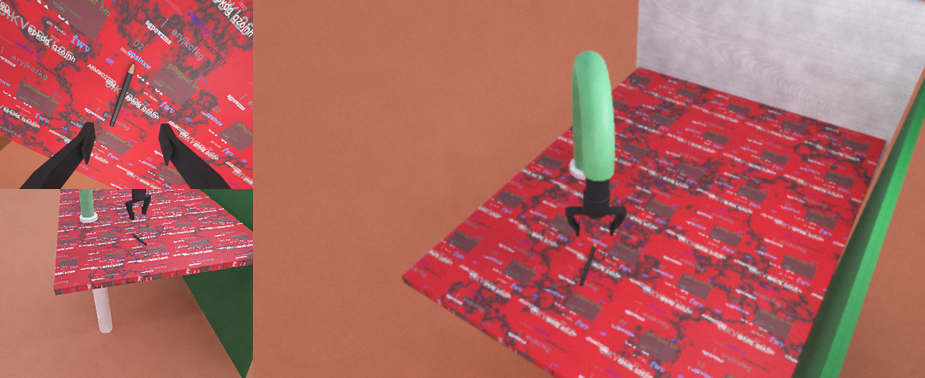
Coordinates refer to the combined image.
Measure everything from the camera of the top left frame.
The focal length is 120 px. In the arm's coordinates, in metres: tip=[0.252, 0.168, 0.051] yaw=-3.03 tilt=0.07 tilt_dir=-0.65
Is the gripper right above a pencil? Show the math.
Pencil: at (122, 95)
Where the gripper would land: (130, 91)
Error right in the picture ≈ -0.013 m
Error up in the picture ≈ -0.004 m
Picture right, in the arm's axes = (cos(yaw), sin(yaw)) = (cos(-3.03), sin(-3.03)) = (-0.994, -0.111)
Picture up, in the arm's axes = (-sin(yaw), cos(yaw)) = (0.111, -0.994)
Move = error right · picture right + error up · picture up = -0.013 · (-0.994, -0.111) + (-0.004) · (0.111, -0.994) = (0.012, 0.005) m
Target = tip + move = (0.252, 0.168) + (0.012, 0.005) = (0.264, 0.173) m
Distance to move = √(0.012² + 0.005²) = 0.013 m
Lined up (within 0.02 m)? 0.013 < 0.02, so yes
